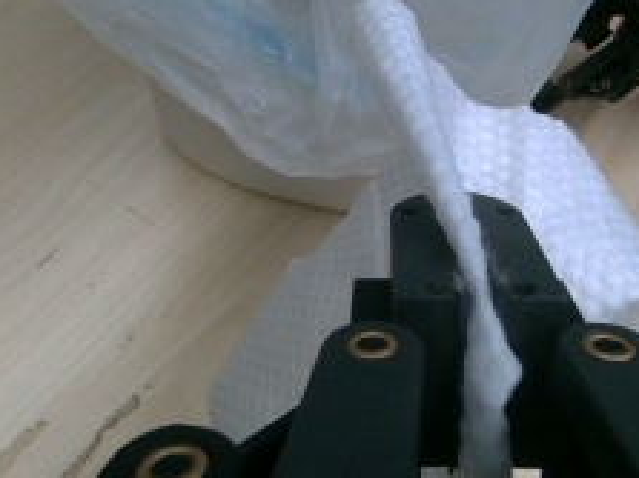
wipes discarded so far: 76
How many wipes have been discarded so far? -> 76 wipes
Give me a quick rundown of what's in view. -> A black gripper is pinching a white textured cloth or paper towel over a light wood-grain surface. Behind it is a round, pale container with a translucent plastic bag draped over its rim. Part of another black mechanical object shows in the top right corner.
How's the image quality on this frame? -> It's a bit soft and low-res, but bright enough to make things out.
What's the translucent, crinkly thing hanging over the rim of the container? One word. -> Bag
How far back from the lens is the white embossed paper towel at 591,216 (centimetres)? Roughly is fine. -> 13 centimeters
